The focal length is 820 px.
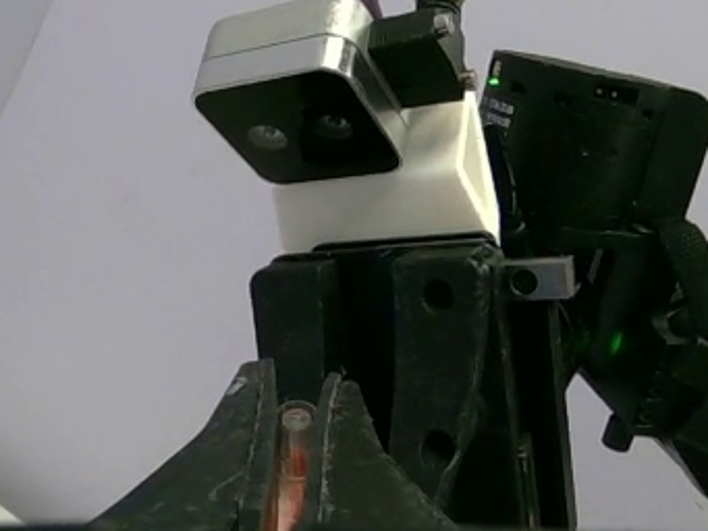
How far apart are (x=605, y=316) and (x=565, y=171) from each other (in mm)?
54

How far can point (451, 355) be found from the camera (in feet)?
0.608

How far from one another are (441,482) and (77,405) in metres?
0.740

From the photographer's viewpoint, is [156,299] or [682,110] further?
[156,299]

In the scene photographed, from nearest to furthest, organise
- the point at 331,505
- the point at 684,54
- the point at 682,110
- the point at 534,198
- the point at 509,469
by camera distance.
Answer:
the point at 331,505 < the point at 509,469 < the point at 682,110 < the point at 534,198 < the point at 684,54

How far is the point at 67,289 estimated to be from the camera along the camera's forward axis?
0.831 m

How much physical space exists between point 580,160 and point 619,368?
8.2cm

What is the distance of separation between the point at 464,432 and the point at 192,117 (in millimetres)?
641

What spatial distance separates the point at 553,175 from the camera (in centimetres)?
25.8

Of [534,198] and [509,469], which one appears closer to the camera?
[509,469]

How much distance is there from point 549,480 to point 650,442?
1.786ft

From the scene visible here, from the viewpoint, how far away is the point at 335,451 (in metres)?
0.103

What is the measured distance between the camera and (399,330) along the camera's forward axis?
18.9 cm

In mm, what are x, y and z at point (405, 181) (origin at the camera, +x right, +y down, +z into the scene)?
(13, -20, 202)

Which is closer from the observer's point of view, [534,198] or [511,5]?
[534,198]

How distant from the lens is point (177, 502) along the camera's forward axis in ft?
0.279

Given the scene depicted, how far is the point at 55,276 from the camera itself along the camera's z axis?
833mm

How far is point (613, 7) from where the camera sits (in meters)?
0.658

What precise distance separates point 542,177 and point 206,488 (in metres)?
0.193

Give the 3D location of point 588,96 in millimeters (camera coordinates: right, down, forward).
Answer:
(70, -51, 248)

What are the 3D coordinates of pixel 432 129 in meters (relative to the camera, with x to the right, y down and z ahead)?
(0.019, -0.033, 0.202)

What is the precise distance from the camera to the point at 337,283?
0.680ft

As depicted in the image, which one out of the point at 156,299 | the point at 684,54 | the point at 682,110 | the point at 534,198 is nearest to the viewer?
the point at 682,110
